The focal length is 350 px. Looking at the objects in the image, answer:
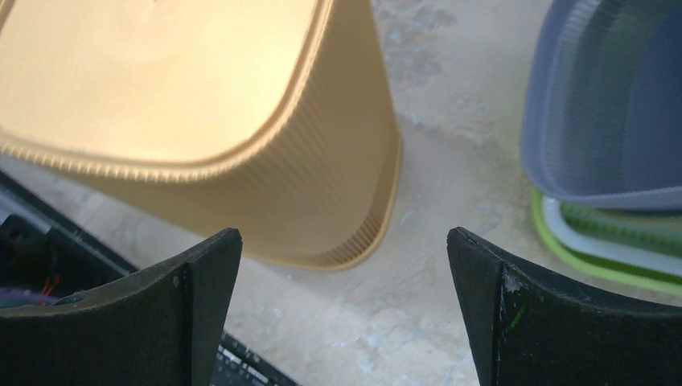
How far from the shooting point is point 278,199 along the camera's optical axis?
0.613 ft

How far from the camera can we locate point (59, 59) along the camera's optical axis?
181mm

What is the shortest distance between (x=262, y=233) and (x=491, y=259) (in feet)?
0.52

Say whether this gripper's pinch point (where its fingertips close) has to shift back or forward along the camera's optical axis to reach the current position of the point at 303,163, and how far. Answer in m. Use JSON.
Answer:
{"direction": "forward", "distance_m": 0.030}

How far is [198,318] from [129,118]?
0.11 m

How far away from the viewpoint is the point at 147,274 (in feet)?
0.31

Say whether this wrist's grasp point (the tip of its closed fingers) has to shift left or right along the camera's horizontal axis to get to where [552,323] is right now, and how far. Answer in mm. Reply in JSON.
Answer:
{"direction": "right", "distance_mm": 46}

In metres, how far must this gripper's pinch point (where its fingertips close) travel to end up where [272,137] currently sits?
0.05

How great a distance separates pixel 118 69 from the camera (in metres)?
0.17

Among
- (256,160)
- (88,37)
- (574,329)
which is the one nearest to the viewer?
(574,329)

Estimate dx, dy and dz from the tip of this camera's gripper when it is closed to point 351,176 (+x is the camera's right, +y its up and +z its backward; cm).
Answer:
(0.4, 3.1, -9.9)

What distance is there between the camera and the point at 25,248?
1.453 ft

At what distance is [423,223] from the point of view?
0.42 m

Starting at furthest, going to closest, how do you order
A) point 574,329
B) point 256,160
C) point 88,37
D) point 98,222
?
point 98,222
point 88,37
point 256,160
point 574,329

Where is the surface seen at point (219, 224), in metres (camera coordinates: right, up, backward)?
(-0.076, -0.016, -0.207)

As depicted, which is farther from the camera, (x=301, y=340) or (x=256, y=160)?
(x=301, y=340)

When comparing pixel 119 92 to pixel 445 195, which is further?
pixel 445 195

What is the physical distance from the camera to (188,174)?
149mm

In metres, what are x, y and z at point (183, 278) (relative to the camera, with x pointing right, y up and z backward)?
(-0.046, -0.023, -0.097)

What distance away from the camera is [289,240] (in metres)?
0.26

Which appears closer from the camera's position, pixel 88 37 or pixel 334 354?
pixel 88 37

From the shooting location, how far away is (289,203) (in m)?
0.20

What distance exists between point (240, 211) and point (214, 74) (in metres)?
0.07

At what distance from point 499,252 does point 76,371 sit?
10.9cm

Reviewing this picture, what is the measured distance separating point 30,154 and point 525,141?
334 mm

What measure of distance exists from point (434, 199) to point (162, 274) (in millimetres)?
373

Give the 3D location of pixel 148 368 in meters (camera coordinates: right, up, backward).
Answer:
(-0.046, -0.040, -0.080)
